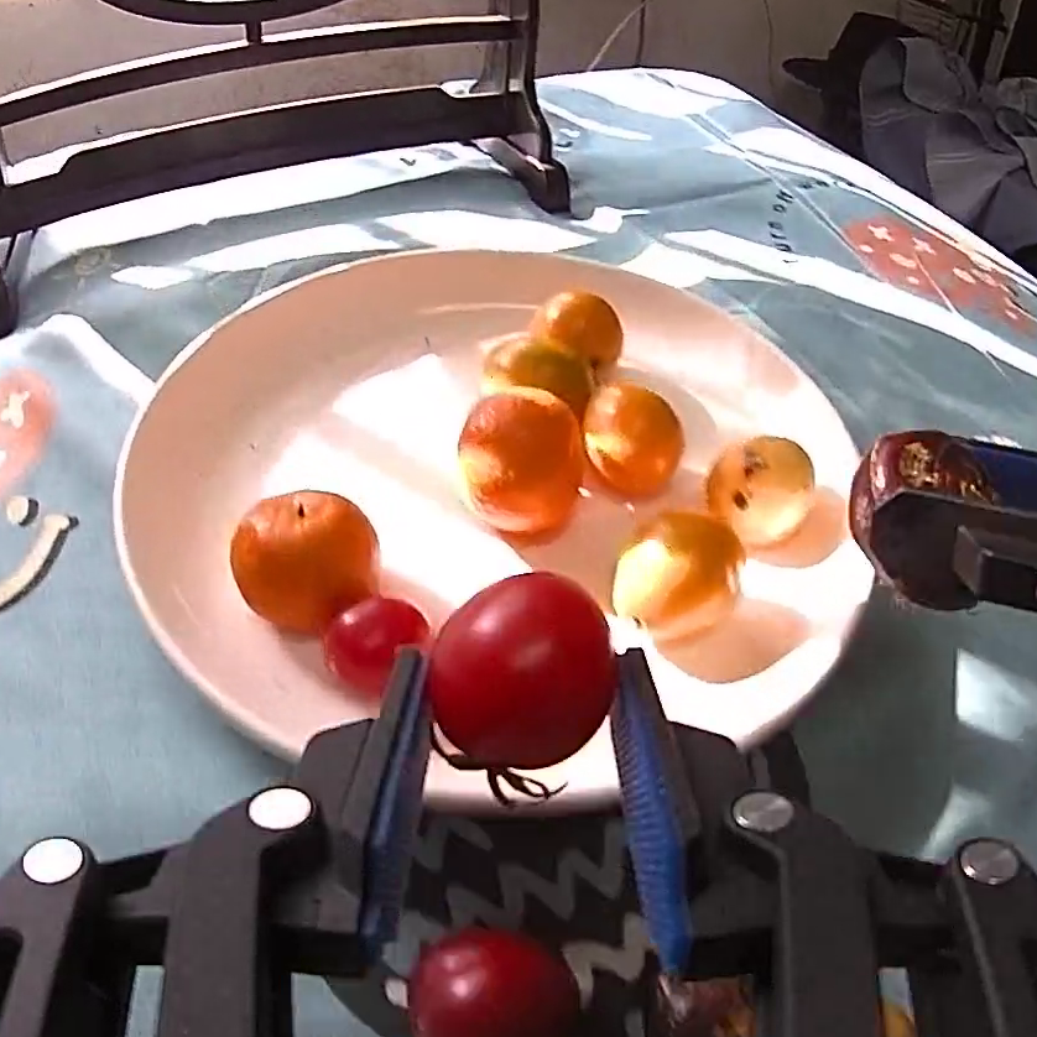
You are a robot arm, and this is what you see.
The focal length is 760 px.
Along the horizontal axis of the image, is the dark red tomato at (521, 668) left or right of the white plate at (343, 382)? right
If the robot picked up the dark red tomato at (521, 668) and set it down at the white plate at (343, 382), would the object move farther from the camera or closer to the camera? farther
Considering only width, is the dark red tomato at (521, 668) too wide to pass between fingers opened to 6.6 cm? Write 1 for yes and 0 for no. 0
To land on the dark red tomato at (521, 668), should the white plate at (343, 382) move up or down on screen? down
